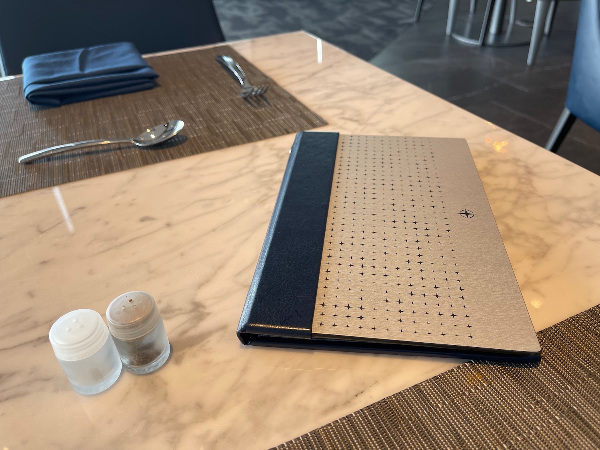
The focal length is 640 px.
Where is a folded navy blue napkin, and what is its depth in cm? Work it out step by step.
Pixel: (85, 74)
Endpoints: (23, 81), (151, 67)
Size in pixels = √((151 − 23)² + (81 − 67)²) = 129 px
Real size ≈ 18.4 cm
Depth = focal length × real size / size in pixels = 640 × 18.4 / 129 = 91.3 cm
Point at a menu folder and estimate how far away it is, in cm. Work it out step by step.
Pixel: (403, 283)
Endpoints: (271, 220), (521, 297)
Size in pixels = √((521 − 271)² + (297 − 220)²) = 262 px
Real size ≈ 22.0 cm
Depth = focal length × real size / size in pixels = 640 × 22.0 / 262 = 53.7 cm
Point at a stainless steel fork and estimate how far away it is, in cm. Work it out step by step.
Pixel: (241, 77)
Endpoints: (218, 55), (261, 95)
Size in pixels = √((261 − 218)² + (95 − 55)²) = 59 px
Real size ≈ 8.6 cm
Depth = focal length × real size / size in pixels = 640 × 8.6 / 59 = 93.3 cm
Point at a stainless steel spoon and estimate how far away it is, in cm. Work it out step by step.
Pixel: (140, 140)
Endpoints: (19, 157), (183, 126)
Size in pixels = √((183 − 19)² + (157 − 126)²) = 167 px
Real size ≈ 20.3 cm
Depth = focal length × real size / size in pixels = 640 × 20.3 / 167 = 77.8 cm
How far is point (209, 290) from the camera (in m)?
0.560
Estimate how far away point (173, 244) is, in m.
0.610
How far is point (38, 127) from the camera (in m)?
0.819
